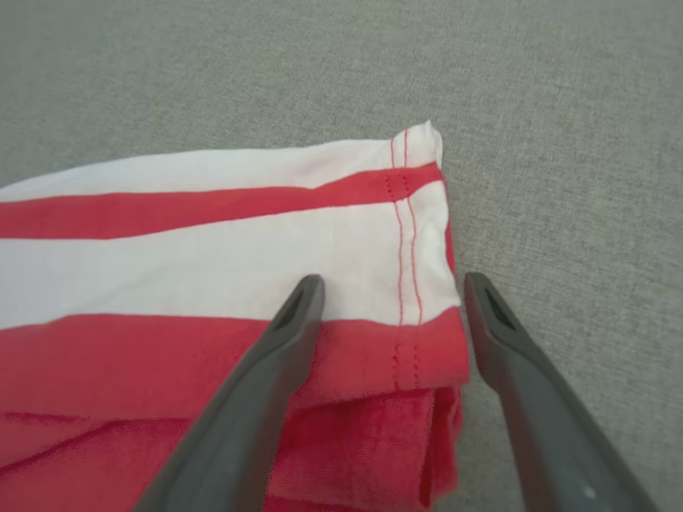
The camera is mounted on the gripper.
| the spot at (x=565, y=417) observed depth | 60 mm |
| depth of the spot at (x=565, y=429) | 58 mm |
| the spot at (x=11, y=93) or the spot at (x=53, y=274) in front | the spot at (x=53, y=274) |
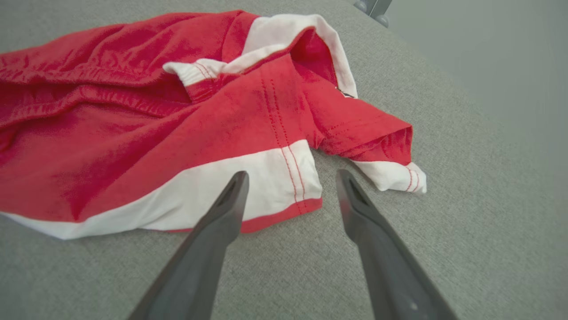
| the spot at (x=112, y=291) observed depth | 122 mm |
| depth of the spot at (x=104, y=43) | 142 mm |
| the spot at (x=100, y=12) or the spot at (x=97, y=103) in front | the spot at (x=97, y=103) |
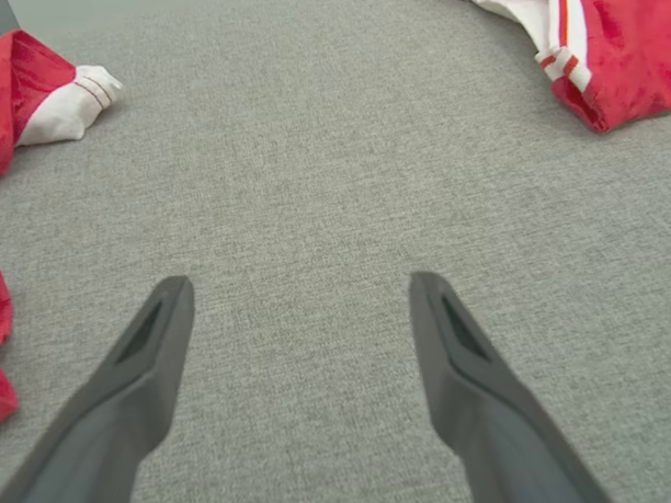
| the spot at (x=495, y=370) observed depth | 84 mm |
| depth of the spot at (x=23, y=93) | 242 mm |
| the spot at (x=103, y=489) or the spot at (x=332, y=383) in front | the spot at (x=103, y=489) |
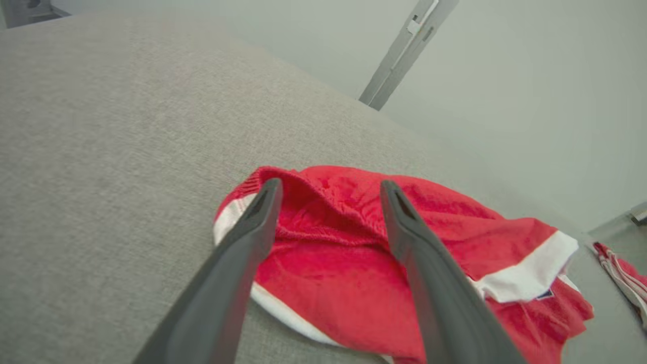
| the spot at (x=172, y=265) observed depth | 142 mm |
| depth of the spot at (x=388, y=82) | 688 mm |
| the spot at (x=591, y=58) or the spot at (x=320, y=185) in front | the spot at (x=320, y=185) |
